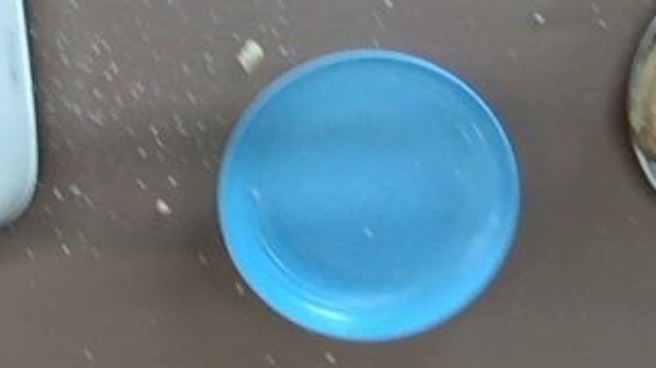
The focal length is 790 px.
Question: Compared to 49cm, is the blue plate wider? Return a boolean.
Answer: false

